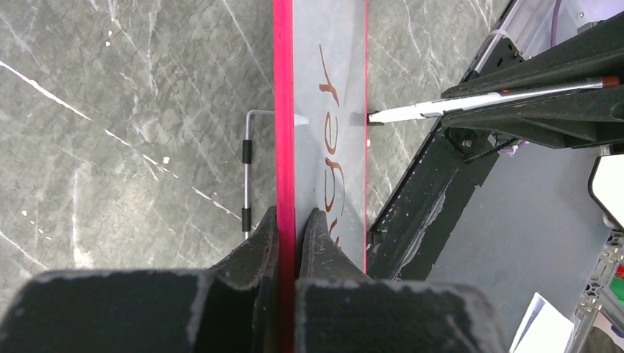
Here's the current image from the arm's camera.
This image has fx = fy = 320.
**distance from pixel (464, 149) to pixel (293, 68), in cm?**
43.4

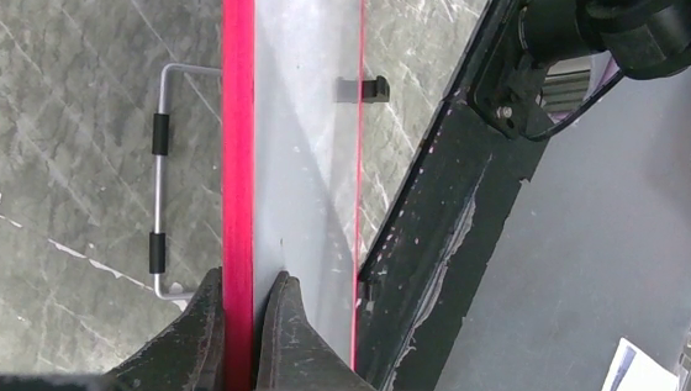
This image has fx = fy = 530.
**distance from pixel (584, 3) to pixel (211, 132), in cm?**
31.0

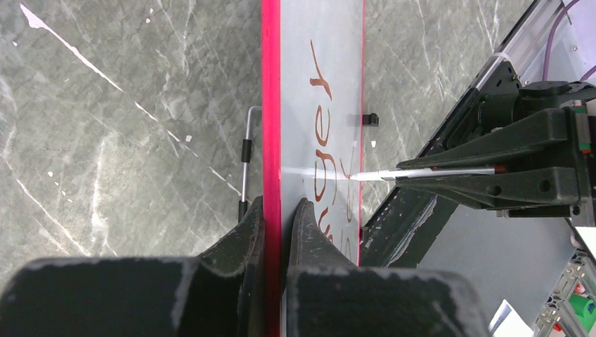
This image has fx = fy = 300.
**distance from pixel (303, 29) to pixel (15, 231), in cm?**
31.7

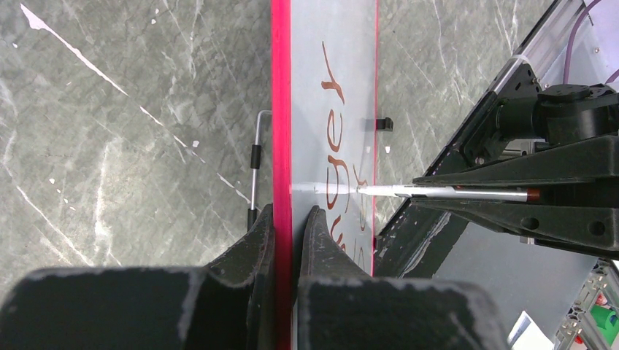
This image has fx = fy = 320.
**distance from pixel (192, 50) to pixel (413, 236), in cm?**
37.2

